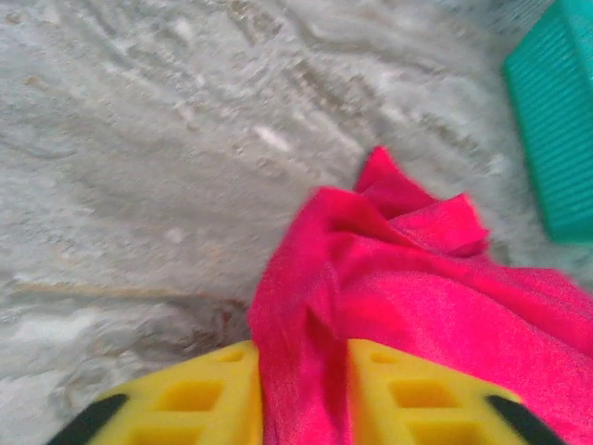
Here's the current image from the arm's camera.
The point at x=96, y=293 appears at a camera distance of 20.7 cm.
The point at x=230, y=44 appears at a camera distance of 30.6 cm.
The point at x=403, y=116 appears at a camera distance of 38.9 cm.
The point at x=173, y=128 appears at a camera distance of 26.0 cm.
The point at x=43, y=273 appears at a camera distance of 19.8 cm.
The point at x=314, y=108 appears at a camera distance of 33.0 cm.
